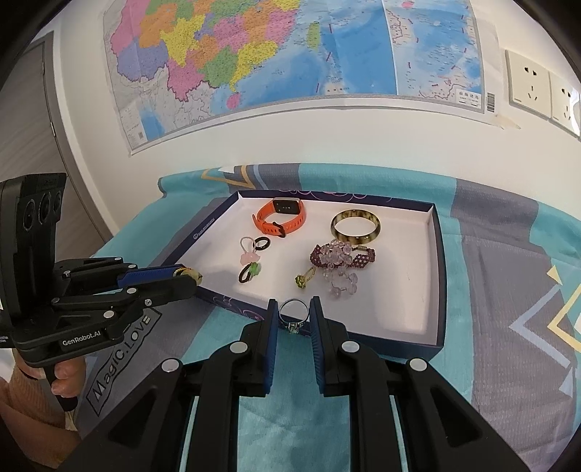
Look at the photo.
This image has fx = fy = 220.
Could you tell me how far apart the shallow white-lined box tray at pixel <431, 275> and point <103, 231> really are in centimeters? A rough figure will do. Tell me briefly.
About 159 centimeters, straight-line.
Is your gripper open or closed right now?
My gripper is open, with a gap between its two dark fingers.
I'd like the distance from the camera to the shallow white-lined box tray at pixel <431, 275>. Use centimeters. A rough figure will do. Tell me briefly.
19 centimeters.
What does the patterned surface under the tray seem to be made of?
It seems to be covered in woven fabric, like a bedspread.
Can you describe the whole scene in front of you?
I see a shallow tray with a pale inside and dark rim, holding an orange wristband and several pieces of jewelry, on a teal and gray patterned cloth. Behind it is a white wall with a colorful map and wall sockets. A hand is holding a black device at the left, and my dark gripper fingers reach in from the bottom.
